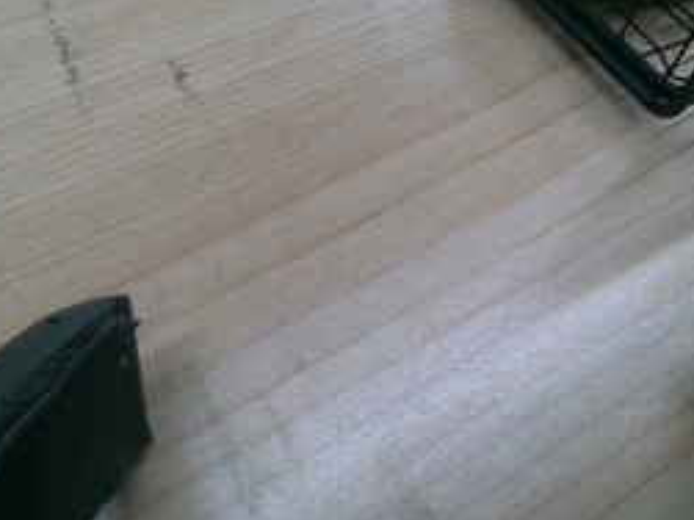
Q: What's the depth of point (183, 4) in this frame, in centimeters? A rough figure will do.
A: That's 15 centimeters.
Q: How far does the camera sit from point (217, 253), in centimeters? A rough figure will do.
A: About 11 centimeters from the camera.
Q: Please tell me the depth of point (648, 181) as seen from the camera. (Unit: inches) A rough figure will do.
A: 5 inches, roughly.
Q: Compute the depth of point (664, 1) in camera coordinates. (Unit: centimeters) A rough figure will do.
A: About 13 centimeters from the camera.
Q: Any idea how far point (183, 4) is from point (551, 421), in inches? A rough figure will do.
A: The distance is about 5 inches.
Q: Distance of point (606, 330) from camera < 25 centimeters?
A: Yes
